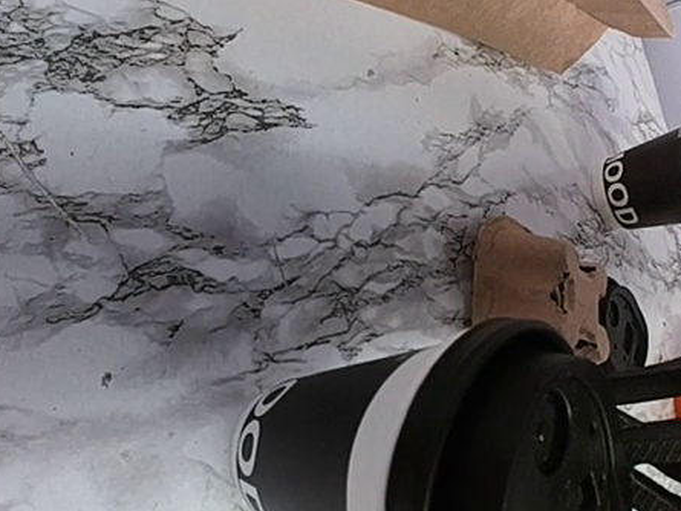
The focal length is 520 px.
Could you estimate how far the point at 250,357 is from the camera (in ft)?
0.659

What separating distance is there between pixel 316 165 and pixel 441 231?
8.2 centimetres

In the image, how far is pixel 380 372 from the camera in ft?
0.405

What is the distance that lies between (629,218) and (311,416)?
35.3 cm

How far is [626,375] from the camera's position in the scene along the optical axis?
0.520 feet

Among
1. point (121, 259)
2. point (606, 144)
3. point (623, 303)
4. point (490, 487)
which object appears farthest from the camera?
point (606, 144)

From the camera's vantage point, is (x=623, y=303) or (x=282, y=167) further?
(x=623, y=303)

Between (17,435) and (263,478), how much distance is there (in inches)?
3.42

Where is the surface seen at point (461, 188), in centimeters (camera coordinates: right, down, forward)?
(7.0, -3.9, 29.3)

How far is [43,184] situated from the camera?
0.547 ft

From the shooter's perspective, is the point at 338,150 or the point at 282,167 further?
the point at 338,150

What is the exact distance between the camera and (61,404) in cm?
15.6

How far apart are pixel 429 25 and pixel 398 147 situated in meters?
0.102

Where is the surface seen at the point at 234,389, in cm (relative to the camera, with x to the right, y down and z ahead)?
(-4.2, 5.1, 19.4)

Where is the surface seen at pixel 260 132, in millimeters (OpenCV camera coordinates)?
(-36, -54, 224)

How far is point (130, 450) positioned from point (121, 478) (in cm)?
1.1

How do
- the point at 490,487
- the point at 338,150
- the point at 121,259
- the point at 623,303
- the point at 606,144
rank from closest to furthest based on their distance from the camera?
the point at 490,487 → the point at 121,259 → the point at 338,150 → the point at 623,303 → the point at 606,144

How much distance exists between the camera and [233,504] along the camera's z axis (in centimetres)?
18.2

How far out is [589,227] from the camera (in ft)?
1.242

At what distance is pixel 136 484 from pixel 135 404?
1.14 inches

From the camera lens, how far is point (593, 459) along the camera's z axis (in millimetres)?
116

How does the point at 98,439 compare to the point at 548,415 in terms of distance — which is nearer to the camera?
the point at 548,415

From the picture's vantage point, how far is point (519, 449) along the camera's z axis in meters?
0.089
